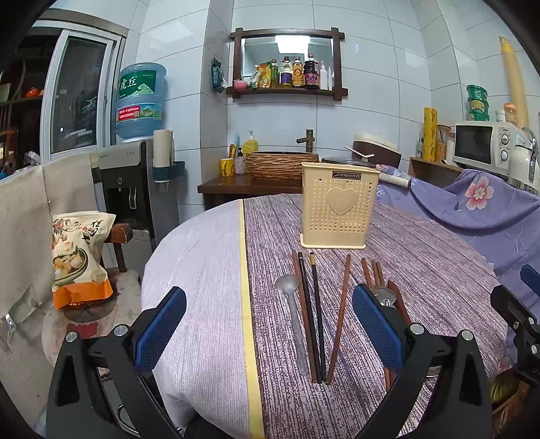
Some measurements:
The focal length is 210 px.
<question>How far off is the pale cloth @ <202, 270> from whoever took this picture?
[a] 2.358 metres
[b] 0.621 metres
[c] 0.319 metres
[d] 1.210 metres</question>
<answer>c</answer>
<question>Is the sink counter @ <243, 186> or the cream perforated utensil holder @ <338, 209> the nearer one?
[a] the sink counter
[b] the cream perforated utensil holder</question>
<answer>b</answer>
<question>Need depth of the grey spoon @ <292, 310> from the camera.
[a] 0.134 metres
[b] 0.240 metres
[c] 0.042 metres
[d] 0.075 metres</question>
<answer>b</answer>
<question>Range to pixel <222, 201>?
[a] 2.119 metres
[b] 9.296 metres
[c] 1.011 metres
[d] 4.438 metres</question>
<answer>c</answer>
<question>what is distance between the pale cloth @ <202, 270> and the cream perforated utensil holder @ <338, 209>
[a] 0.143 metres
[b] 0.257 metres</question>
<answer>b</answer>
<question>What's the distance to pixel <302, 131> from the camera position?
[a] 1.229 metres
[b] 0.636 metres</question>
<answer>a</answer>
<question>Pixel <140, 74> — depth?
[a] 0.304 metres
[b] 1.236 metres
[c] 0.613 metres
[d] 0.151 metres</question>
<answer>c</answer>
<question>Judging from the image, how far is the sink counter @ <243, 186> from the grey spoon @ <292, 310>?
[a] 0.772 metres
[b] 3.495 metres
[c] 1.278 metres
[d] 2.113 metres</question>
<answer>a</answer>
